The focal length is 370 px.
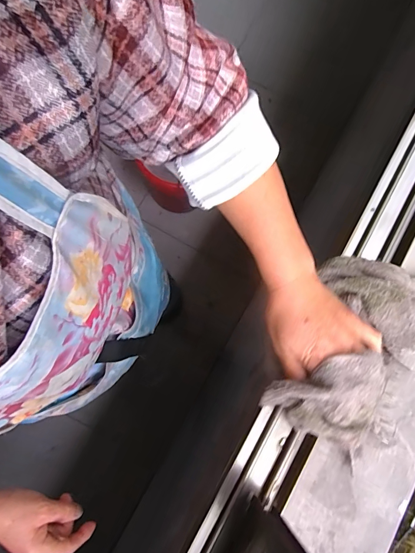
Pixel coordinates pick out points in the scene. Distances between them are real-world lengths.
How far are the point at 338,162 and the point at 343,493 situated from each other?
240.7cm

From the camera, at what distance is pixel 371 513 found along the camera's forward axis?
1.331 ft

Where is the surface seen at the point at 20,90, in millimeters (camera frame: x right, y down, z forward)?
(-84, -82, 174)

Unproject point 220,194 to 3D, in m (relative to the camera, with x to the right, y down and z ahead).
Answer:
(0.012, -0.078, 0.374)

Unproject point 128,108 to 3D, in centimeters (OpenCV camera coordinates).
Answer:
(-5.5, -11.4, 26.9)

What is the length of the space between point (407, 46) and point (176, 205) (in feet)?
5.18

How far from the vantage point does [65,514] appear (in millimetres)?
427

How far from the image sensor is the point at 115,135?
294 mm

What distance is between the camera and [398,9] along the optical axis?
6.966 feet

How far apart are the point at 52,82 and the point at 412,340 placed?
0.40 m

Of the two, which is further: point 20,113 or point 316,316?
point 316,316

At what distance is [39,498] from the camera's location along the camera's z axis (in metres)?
0.42

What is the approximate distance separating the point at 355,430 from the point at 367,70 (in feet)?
8.25

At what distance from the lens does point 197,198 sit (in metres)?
0.38

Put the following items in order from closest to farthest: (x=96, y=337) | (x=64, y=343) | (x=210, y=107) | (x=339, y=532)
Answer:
(x=64, y=343), (x=96, y=337), (x=210, y=107), (x=339, y=532)

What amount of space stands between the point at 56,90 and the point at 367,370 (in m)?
0.35

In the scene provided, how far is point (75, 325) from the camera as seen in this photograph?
25.6 cm

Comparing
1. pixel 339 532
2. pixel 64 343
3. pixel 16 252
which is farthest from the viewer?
pixel 339 532

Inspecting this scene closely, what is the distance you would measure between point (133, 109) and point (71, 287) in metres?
0.14

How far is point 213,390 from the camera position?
1292mm

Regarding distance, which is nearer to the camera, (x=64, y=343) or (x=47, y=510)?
(x=64, y=343)

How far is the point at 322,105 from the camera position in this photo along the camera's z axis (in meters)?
2.65

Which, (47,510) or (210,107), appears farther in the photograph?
(47,510)
